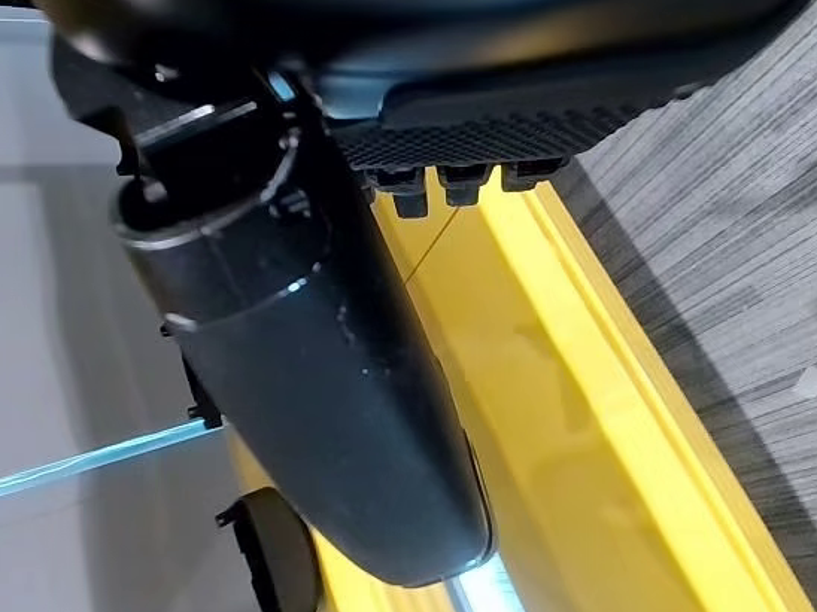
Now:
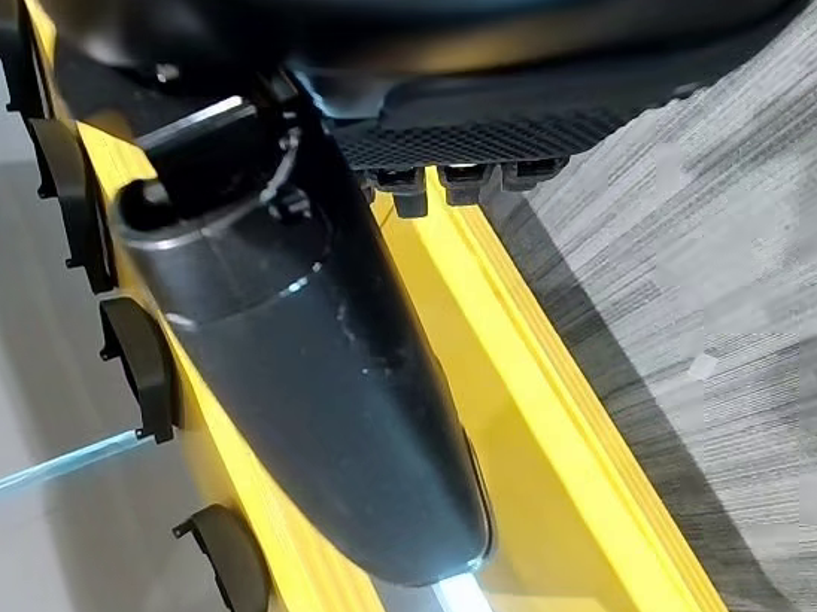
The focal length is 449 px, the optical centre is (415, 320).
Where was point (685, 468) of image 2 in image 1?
[784, 502]
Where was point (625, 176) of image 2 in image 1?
[722, 170]
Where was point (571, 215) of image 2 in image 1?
[657, 214]
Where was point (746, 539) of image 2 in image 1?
out of view
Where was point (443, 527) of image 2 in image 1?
on the gripper
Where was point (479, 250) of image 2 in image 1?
[559, 242]
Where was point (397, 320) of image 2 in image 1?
on the gripper
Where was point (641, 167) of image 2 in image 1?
[742, 160]
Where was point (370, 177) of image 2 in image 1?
on the gripper
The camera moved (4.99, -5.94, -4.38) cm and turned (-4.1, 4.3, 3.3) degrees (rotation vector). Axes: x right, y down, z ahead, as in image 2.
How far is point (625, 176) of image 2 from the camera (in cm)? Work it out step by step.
Same point in image 1: (722, 170)
Lens distortion: small
With the camera's turn undone = (722, 170) rotated by (4.1, -4.3, -3.3) degrees = (673, 125)
Parallax in y = 125 - 176 = -51 px
Pixels from centre = 125 - 320 = -195 px
Depth = (focal length * move down - pixels from centre * move ahead) / parallax = (449 * (-5.94) - (-195) * (-4.38)) / (-51) = (-2667.06 - 854.1) / (-51) = -3521.16 / (-51) = 69.0 cm
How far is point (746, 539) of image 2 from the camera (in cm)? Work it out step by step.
Same point in image 1: out of view, so can't triangulate
Depth: about 68.8 cm
